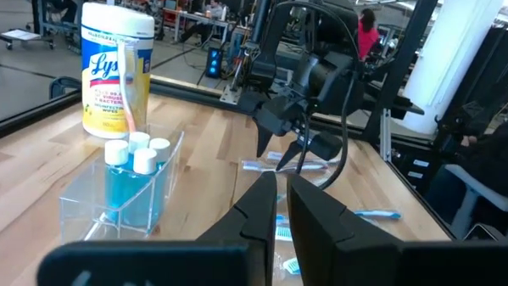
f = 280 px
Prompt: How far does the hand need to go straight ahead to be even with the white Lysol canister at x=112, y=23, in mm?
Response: 347 millimetres

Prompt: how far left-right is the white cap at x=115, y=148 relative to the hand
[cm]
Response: Left 16.4 centimetres

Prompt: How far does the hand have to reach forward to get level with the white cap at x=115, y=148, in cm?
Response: 17.7 centimetres

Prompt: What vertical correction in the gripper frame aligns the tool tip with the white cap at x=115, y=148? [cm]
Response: Down 5.9 centimetres

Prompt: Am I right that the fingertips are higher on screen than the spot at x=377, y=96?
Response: No

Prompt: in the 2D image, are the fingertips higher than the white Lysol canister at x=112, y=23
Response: No

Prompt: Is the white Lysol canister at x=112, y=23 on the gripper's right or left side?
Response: Left

